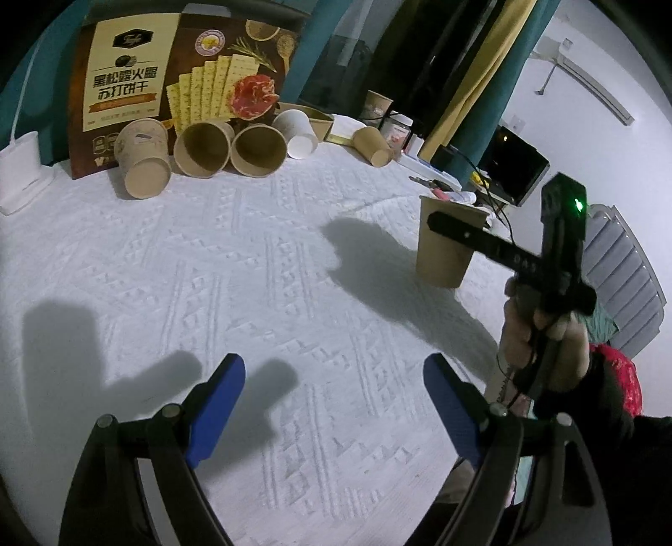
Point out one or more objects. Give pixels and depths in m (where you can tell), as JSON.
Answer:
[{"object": "white cloth", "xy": [252, 273], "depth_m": 0.211}, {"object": "cup", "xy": [445, 244], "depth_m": 0.221}, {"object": "cracker box", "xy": [185, 84]}]

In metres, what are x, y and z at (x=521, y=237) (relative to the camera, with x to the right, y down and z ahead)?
(1.604, -0.425, 1.742)

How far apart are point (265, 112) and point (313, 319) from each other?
0.36 metres

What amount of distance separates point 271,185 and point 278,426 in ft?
0.94

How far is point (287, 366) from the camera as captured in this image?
0.557 ft

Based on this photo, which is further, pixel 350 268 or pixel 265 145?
pixel 265 145

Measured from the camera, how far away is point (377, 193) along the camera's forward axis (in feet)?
1.35

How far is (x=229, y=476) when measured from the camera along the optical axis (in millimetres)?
107

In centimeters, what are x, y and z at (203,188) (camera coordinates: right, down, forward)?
(-15.2, -11.6, 26.1)

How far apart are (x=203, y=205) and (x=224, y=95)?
0.19 meters

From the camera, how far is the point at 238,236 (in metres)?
0.23

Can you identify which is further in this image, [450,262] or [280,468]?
[450,262]

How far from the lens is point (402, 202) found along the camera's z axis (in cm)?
42.6

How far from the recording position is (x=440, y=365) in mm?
99

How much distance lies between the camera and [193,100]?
9.73 inches

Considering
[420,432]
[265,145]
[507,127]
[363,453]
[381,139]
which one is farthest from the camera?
[507,127]

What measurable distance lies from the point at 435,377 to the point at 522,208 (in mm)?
2264

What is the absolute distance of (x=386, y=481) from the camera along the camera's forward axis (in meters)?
0.14
